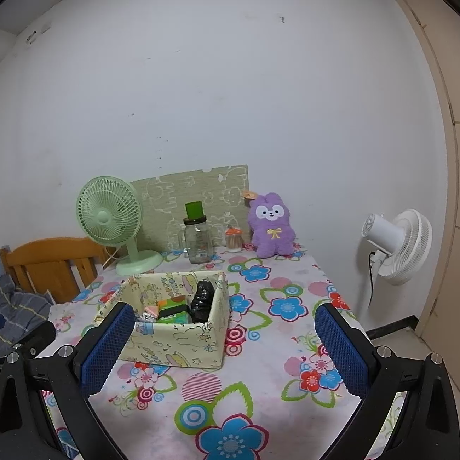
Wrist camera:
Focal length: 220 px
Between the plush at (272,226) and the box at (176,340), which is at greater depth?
the plush
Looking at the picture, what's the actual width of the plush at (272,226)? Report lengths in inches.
approx. 5.2 in
